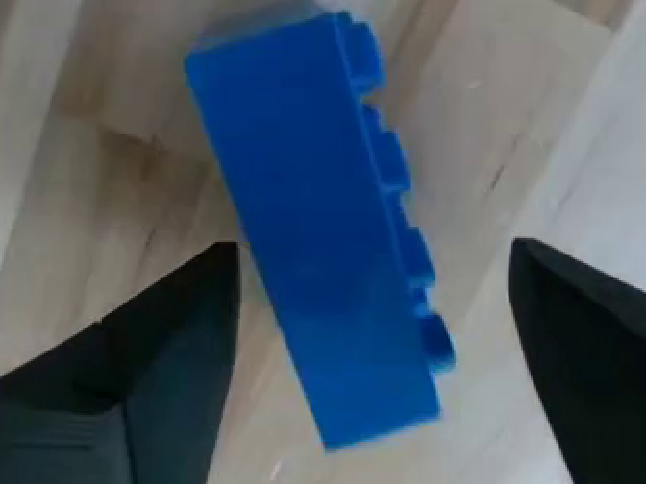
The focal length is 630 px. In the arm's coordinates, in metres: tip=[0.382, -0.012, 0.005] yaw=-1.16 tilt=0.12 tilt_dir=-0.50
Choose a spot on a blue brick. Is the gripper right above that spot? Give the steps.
Blue brick: at (316, 223)
Spot straight below the gripper: (383, 263)
Gap right in the image ≈ -0.014 m
Gap up in the image ≈ 0.014 m
Image right, in the arm's axes = (cos(yaw), sin(yaw)) = (cos(-1.16), sin(-1.16)) = (0.399, -0.917)
Image up, in the arm's axes = (-sin(yaw), cos(yaw)) = (0.917, 0.399)
Move = gap right × image right + gap up × image up = -0.014 × (0.399, -0.917) + 0.014 × (0.917, 0.399) = (0.007, 0.018) m
Goal = tip + move = (0.382, -0.012) + (0.007, 0.018) = (0.389, 0.006) m
Distance to move = √(0.007² + 0.018²) = 0.019 m
Lined up (within 0.02 m)? 0.019 < 0.02, so yes
